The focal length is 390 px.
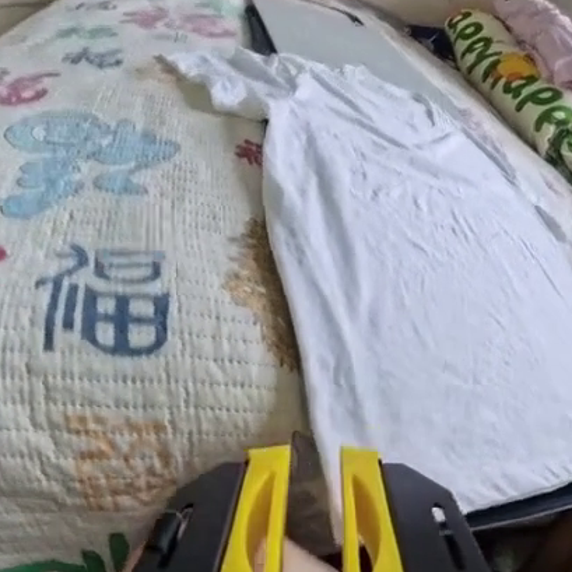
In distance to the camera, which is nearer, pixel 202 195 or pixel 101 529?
pixel 101 529

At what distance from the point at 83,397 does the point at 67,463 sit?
0.053m

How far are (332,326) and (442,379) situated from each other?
0.139 m

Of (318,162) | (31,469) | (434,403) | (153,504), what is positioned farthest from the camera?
(318,162)

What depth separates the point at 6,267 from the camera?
320 mm

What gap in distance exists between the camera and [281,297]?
0.410 metres

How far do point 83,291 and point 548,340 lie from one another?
640 mm

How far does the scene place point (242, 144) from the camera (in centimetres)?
59.4

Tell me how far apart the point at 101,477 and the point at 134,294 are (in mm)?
160

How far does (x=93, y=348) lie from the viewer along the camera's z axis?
0.983 ft

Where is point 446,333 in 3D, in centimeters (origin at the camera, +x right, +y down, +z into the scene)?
(19.2, 4.8, 45.3)

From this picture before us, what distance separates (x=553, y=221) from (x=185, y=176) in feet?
3.384

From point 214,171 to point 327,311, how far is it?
10.25 inches

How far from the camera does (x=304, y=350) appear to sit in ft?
1.155

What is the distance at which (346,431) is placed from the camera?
319mm

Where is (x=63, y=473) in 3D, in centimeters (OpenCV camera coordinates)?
(-17.9, 13.0, 25.7)

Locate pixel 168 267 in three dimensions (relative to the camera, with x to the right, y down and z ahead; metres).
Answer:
(-0.112, -0.022, 0.383)

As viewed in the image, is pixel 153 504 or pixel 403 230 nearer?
pixel 153 504

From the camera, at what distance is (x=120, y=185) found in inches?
18.03

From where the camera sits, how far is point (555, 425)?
430mm

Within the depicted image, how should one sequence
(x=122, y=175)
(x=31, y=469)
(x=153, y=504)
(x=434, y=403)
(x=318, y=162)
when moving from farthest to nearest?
(x=318, y=162), (x=122, y=175), (x=434, y=403), (x=153, y=504), (x=31, y=469)

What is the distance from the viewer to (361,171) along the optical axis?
24.49 inches
